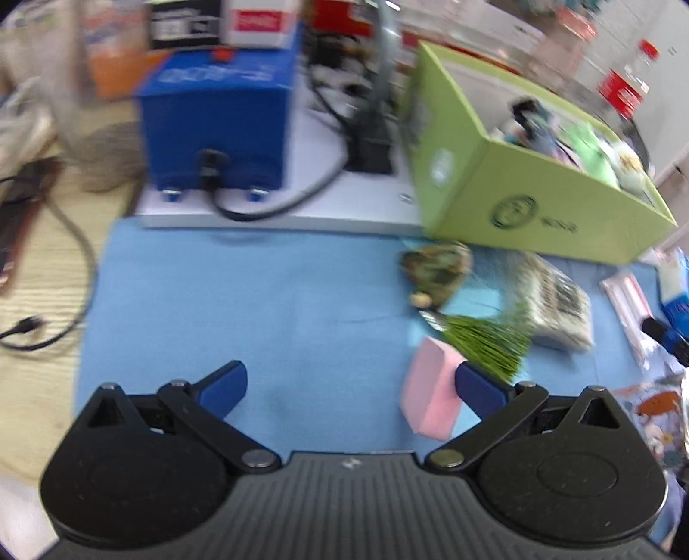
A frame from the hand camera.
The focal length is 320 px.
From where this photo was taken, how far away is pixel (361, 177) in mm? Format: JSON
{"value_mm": 233}
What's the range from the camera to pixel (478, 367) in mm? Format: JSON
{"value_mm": 126}
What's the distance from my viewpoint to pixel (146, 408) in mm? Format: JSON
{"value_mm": 77}
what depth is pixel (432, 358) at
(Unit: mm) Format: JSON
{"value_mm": 152}
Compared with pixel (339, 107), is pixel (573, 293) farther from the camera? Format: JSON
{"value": false}
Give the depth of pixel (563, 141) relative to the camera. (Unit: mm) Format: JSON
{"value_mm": 224}
